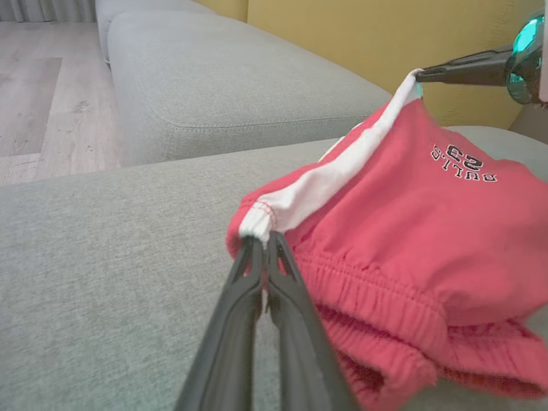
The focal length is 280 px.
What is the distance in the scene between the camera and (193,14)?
103.2 cm

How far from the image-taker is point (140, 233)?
0.542ft

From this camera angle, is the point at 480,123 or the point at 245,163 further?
the point at 480,123

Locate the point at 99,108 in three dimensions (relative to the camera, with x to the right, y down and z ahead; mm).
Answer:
(-722, -401, 1129)

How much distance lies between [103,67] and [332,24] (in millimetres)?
1331

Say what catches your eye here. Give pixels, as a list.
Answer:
- waistband (366, 291)

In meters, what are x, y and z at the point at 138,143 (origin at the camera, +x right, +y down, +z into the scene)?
(-0.213, -0.098, 0.437)

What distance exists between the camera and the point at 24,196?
191 mm

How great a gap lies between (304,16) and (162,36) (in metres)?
0.508

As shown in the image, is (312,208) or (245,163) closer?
(312,208)

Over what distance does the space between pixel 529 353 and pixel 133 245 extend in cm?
18.9

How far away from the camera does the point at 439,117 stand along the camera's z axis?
0.622 metres

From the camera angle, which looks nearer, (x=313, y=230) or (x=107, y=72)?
(x=313, y=230)

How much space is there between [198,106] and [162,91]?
81 millimetres

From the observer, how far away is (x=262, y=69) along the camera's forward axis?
550 millimetres

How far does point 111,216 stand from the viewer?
17.7 centimetres

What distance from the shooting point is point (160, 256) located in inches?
5.94

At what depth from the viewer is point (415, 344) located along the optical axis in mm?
94
